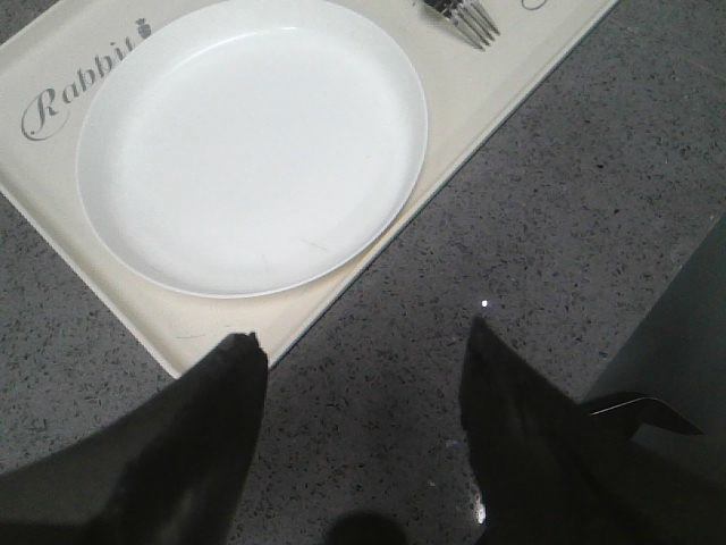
What is the distance between the camera and the point at <95, 282>? [centimeters]
Answer:
It's roughly 27.7 cm from the lens.
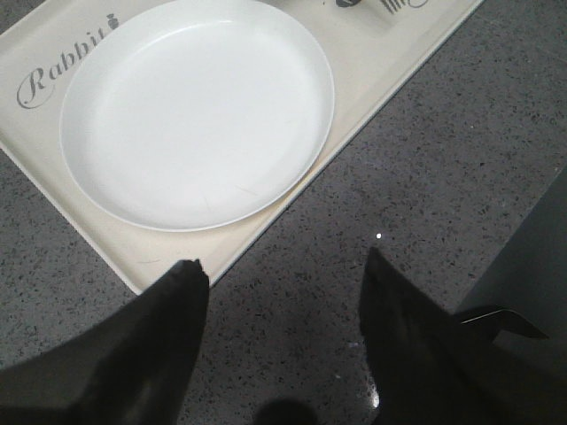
What is the distance between the camera and the point at <11, 250>? [centimeters]
Answer:
It's roughly 28.2 cm from the lens.
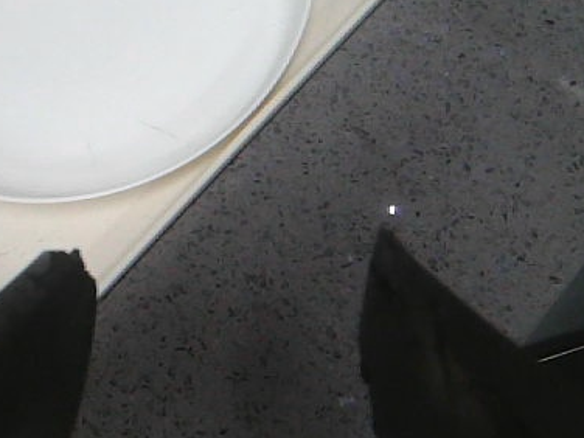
What is the distance between the camera and the point at <553, 403>? [centimeters]
Answer:
It's roughly 8.2 cm from the lens.
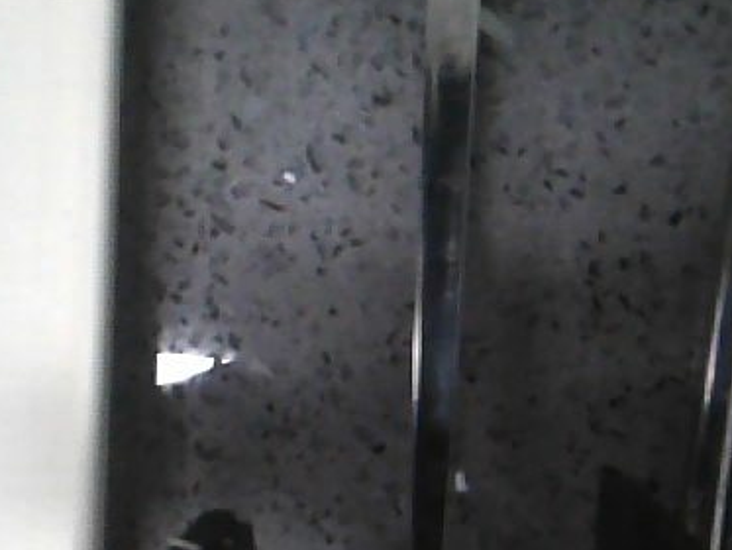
What is the distance between the camera and the point at <89, 340>? [centimeters]
Answer:
It's roughly 14.6 cm from the lens.
